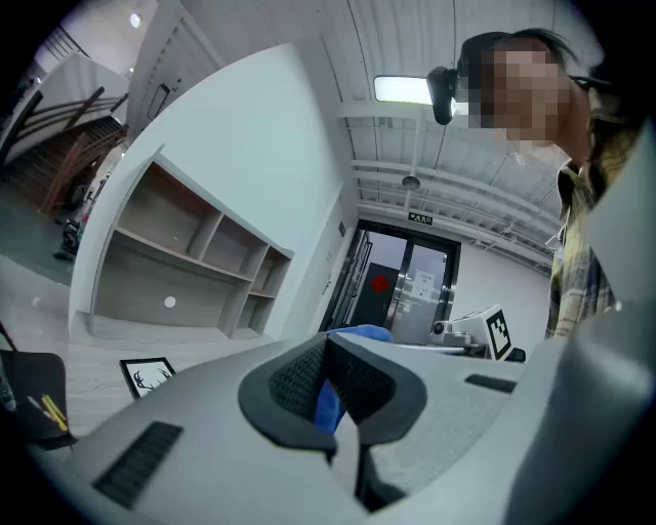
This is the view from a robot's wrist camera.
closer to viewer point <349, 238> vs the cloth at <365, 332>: The cloth at <365, 332>.
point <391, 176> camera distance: 165 cm.
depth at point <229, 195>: 61 cm.
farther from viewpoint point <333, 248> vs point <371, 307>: Point <371, 307>.
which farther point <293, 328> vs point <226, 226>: Point <293, 328>.
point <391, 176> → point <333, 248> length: 115 cm.
